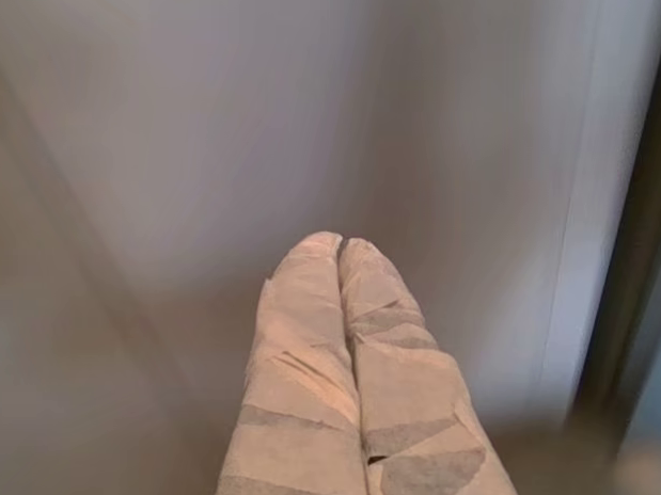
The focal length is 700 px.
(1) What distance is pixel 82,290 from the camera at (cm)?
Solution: 67.4 cm
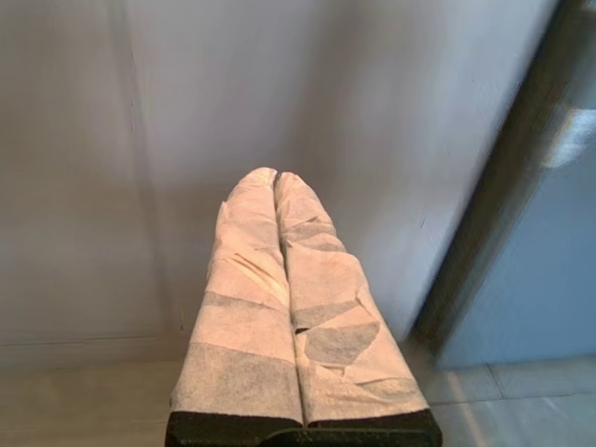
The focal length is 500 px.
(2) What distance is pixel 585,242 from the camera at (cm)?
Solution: 91.1 cm
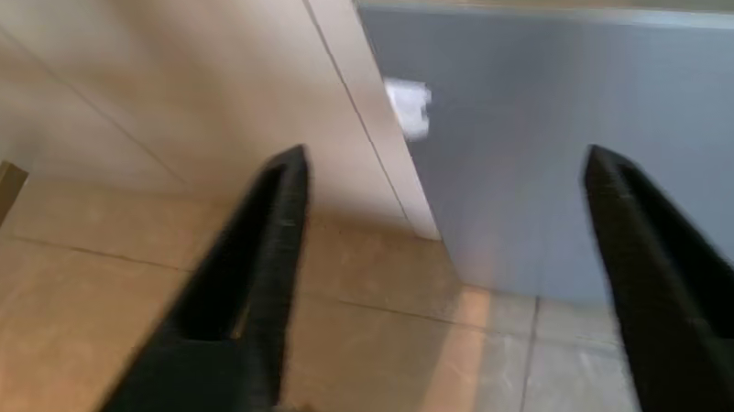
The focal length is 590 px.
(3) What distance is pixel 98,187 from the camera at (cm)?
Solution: 142.5 cm
